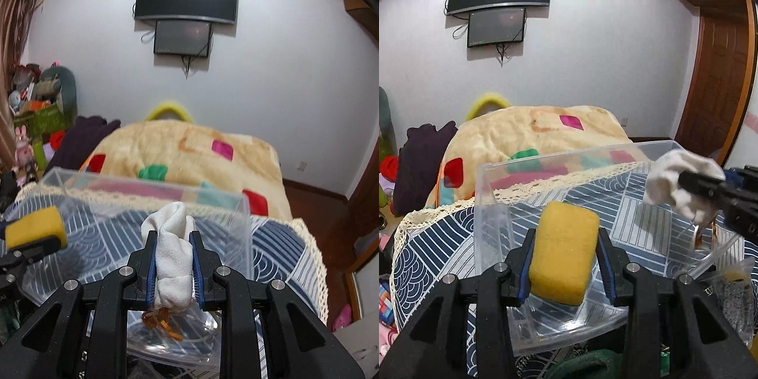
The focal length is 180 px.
**What's farther from the viewpoint: the rolled white cloth at (172, 248) or the pink rabbit toy at (23, 146)?**
The pink rabbit toy is deeper.

**The point at (104, 114): less than 850 mm from camera? (yes/no)**
No

**Give me the depth of the point at (178, 230). In mm, please. Roughly is fine.**
I'd estimate 116 mm.

**Check whether the distance from the camera to the point at (256, 84) is below 800 mm. (yes/no)**
No

**Depth reading at the point at (81, 84), in mm? Roughly is fine.**
Roughly 1211 mm.

**Is the point at (24, 262) set back farther from the camera than the point at (53, 87)? (yes/no)**
No

**distance camera the point at (180, 56)
In mm, please. Roughly is fine.**
Close to 1081 mm.

**The pink rabbit toy at (23, 146) and the rolled white cloth at (172, 248): distance, in mm? Roughly is fine.**
Around 1083 mm.

